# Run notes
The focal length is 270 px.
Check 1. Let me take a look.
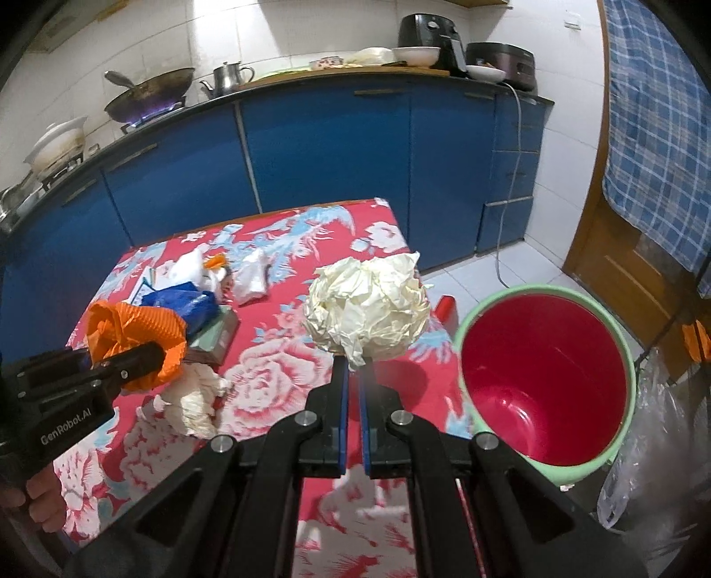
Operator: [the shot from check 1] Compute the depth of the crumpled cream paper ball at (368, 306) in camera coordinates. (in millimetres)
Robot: 107
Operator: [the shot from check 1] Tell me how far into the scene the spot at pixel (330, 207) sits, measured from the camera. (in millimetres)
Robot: 432
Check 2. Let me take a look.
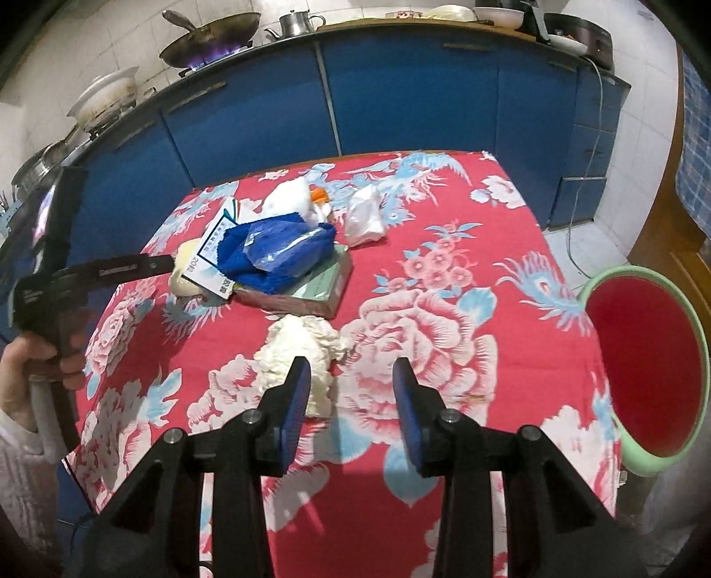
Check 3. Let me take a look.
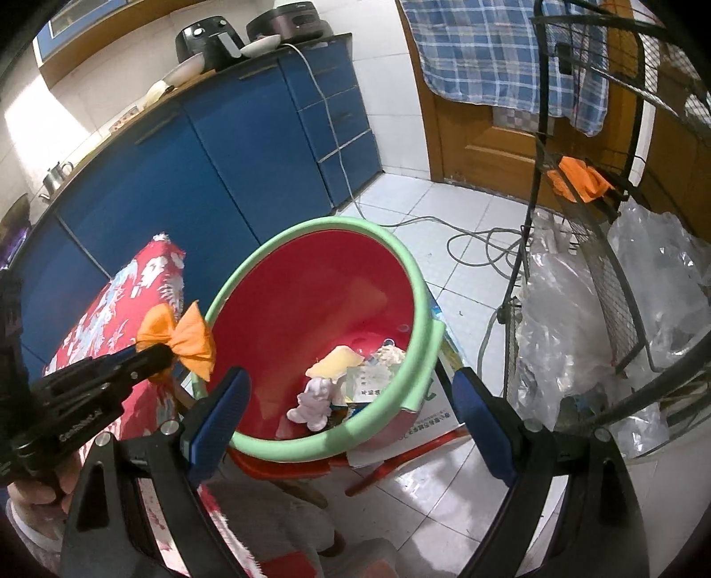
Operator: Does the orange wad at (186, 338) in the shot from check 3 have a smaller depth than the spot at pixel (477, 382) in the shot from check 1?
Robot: yep
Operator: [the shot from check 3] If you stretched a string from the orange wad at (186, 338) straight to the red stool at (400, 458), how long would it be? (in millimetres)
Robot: 356
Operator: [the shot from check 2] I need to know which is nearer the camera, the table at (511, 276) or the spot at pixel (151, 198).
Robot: table at (511, 276)
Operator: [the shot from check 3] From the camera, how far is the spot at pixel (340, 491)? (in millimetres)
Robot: 546
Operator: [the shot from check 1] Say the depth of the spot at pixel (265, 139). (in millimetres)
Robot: 563
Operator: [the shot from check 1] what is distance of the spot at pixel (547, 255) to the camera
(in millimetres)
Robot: 1143
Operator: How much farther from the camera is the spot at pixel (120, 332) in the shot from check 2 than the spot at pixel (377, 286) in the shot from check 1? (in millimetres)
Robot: 134
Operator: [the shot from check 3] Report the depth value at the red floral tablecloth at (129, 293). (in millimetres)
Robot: 316
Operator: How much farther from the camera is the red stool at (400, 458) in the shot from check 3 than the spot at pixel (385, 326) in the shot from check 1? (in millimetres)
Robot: 257
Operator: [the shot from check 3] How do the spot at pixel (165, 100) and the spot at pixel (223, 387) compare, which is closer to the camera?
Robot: spot at pixel (223, 387)
